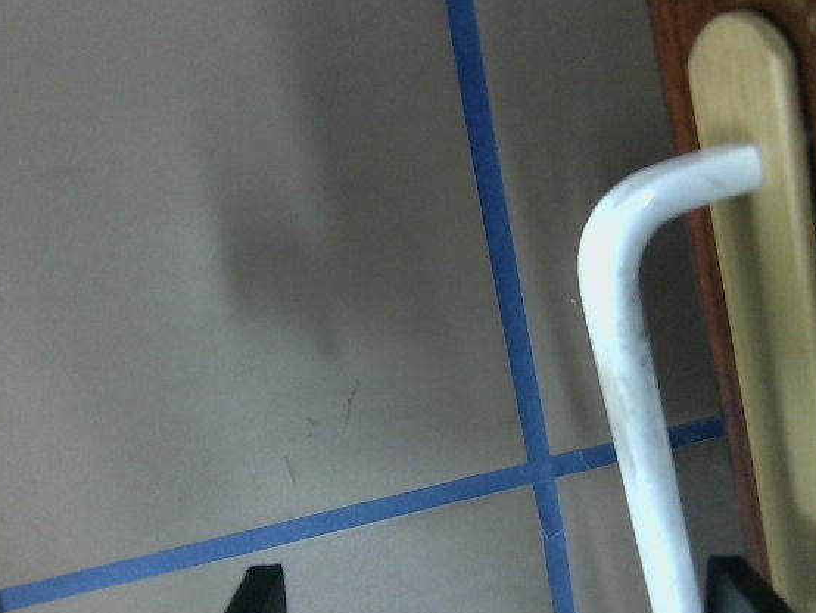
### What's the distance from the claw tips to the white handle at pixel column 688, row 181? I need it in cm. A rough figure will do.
10 cm

